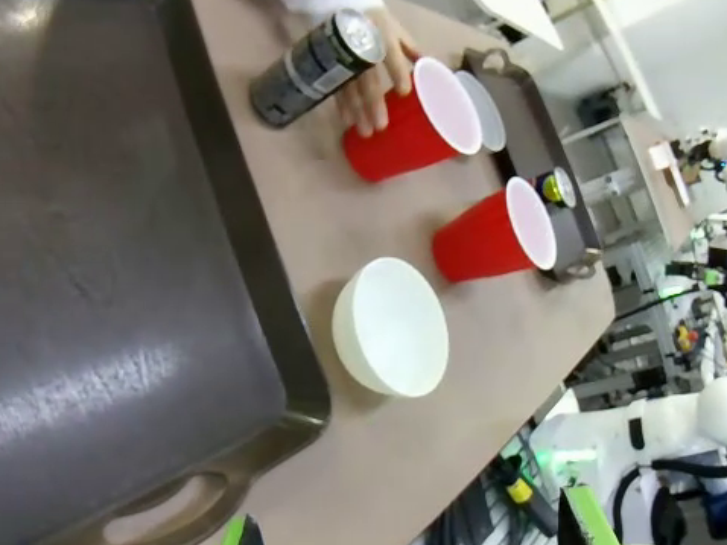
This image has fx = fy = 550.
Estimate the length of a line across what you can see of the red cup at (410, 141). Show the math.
Physical span ~ 13.0 cm
Edge pixels: (371, 180), (465, 88)
Span in the image = sqrt((465 - 371)**2 + (180 - 88)**2) = 132 px
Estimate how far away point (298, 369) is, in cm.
38.3
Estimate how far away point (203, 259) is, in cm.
36.0
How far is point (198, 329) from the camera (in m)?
0.34
